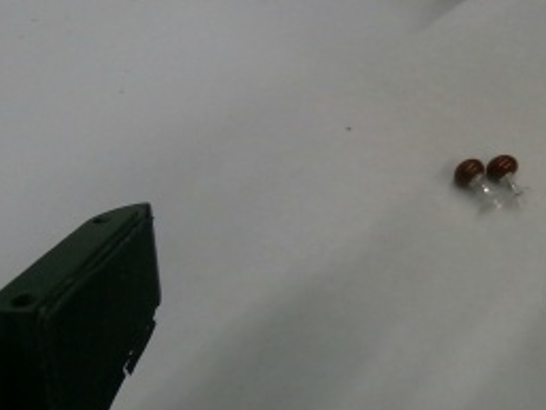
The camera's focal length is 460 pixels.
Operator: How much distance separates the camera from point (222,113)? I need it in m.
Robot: Somewhere near 0.189 meters.
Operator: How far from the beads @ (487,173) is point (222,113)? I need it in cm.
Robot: Best guess: 10.6 centimeters.
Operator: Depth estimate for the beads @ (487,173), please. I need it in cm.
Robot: 16.5 centimeters or so.
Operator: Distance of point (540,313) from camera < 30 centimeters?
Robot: yes
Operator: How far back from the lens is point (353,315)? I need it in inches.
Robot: Point (353,315) sits about 5.6 inches away.
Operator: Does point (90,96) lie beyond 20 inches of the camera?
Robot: no
